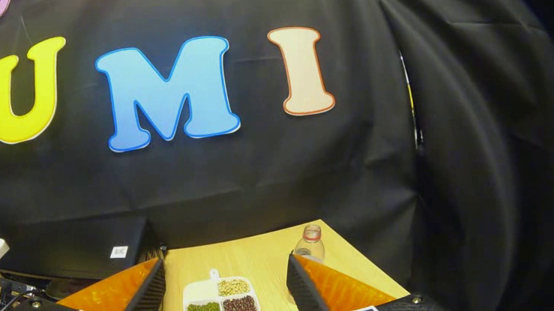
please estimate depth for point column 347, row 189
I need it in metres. Around 0.734 metres.
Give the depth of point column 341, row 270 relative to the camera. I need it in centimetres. Around 50.8 centimetres.
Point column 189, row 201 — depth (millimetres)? Around 570 millimetres.
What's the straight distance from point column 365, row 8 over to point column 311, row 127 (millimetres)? Around 533 millimetres.
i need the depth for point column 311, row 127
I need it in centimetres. Around 65.1 centimetres.
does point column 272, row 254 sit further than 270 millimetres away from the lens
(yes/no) Yes.
